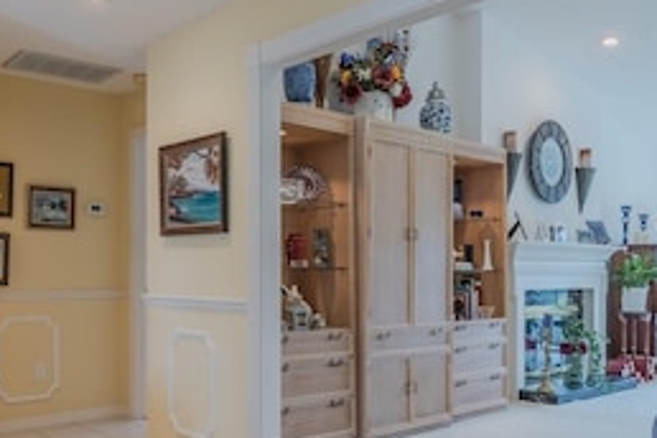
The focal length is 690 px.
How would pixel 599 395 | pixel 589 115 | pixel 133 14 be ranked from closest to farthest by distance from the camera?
pixel 133 14
pixel 599 395
pixel 589 115

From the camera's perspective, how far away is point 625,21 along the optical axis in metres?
5.95

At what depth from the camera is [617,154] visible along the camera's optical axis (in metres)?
7.95

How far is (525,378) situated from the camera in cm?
621

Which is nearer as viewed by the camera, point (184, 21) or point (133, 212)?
point (184, 21)

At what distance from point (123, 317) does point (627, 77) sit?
5.36 metres

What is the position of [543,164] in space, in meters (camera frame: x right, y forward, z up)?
(1.93, 6.64, 0.48)

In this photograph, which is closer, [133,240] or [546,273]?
[133,240]

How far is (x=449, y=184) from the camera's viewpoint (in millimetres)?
5239

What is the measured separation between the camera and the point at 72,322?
486cm

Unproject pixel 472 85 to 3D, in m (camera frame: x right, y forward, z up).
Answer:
(1.16, 6.05, 1.11)

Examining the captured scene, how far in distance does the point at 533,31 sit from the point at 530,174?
4.08ft

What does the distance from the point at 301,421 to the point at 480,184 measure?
9.22ft

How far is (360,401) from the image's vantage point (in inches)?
174

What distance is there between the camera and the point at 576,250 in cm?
663

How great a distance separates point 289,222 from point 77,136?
173cm

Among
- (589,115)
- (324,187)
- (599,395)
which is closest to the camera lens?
(324,187)

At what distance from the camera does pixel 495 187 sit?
19.4ft

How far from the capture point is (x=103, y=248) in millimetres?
5077

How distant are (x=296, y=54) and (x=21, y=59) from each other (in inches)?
85.4

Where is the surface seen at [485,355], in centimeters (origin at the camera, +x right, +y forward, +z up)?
(119, 554, -109)

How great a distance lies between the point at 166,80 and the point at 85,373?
2.30m

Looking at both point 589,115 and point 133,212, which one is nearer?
point 133,212
